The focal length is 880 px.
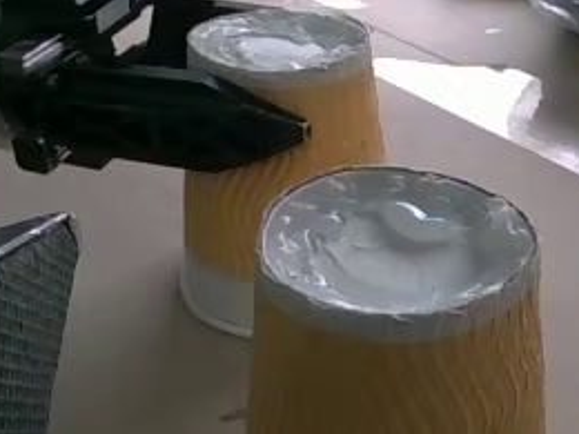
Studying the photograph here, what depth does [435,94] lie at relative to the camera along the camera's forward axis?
41.4 cm

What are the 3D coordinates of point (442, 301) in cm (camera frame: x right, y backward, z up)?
(2.6, -15.6, -1.5)

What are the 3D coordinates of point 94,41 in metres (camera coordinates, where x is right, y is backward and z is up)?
(-0.057, -0.258, 0.051)

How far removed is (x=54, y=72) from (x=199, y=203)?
55 millimetres

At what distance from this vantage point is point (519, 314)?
16.4 cm

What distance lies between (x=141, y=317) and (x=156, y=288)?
1.4 cm

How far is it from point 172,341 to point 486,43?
0.877 feet

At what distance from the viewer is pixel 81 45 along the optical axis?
256mm

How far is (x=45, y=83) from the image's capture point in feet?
0.813

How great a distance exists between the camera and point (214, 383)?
0.255 meters

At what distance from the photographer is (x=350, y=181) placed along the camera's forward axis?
0.188 m

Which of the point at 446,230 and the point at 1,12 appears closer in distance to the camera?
the point at 446,230

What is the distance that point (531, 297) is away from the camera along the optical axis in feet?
0.549

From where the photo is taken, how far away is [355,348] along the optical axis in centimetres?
15.6

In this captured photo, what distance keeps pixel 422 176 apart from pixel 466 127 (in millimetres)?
205

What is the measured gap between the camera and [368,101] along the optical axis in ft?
0.830

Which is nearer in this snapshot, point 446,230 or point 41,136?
point 446,230

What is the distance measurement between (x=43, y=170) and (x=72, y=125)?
0.023 meters

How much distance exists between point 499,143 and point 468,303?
0.747 ft

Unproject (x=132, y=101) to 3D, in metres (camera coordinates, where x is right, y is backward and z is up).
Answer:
(-0.042, -0.239, 0.031)
